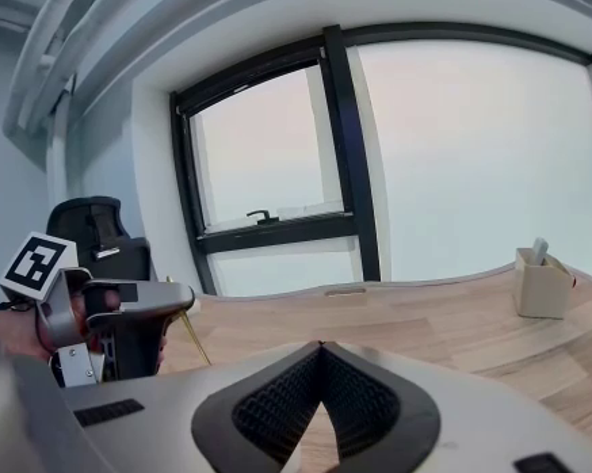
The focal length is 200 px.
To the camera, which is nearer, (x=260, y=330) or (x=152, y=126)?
(x=260, y=330)

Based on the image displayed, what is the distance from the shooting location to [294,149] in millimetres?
901

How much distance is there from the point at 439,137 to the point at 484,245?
540 millimetres

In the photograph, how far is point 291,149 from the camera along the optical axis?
2.971 ft

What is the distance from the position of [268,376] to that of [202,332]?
0.49 metres

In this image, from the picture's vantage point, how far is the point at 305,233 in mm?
907

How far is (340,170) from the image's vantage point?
0.81 meters

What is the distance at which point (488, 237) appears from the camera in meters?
0.69

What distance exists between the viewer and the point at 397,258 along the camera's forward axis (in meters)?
0.85

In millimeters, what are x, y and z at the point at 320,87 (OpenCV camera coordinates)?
(90, -673, 804)

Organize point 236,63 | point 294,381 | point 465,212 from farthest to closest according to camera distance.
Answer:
point 236,63 > point 465,212 > point 294,381

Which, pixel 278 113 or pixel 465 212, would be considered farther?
pixel 278 113

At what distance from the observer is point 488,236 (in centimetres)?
69.0

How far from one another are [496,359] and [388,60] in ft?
3.66

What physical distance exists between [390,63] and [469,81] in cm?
37.5

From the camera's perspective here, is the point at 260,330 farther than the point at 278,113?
No

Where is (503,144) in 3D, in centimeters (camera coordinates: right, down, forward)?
(90.9, -42.9, 59.4)

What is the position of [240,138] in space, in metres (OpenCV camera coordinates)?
(-0.286, -0.483, 0.971)

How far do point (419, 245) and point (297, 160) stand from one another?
2.222ft

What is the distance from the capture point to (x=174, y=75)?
32.36 inches

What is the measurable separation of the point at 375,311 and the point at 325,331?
0.12 m

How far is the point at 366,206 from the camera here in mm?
757

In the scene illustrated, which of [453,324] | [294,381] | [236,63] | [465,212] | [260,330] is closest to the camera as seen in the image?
[294,381]
